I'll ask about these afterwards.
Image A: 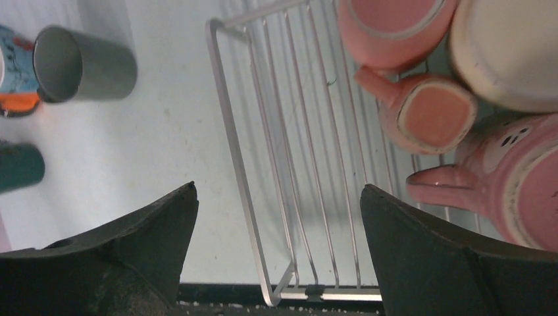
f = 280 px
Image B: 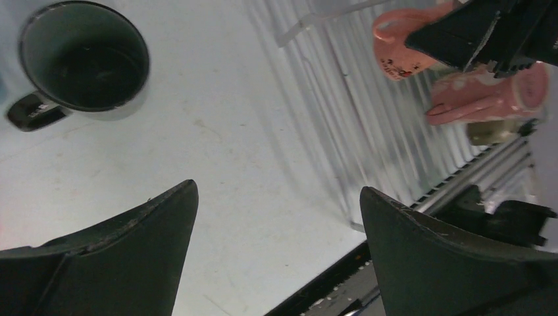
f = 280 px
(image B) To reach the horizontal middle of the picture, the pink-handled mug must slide left.
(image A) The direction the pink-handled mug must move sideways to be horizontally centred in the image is left.
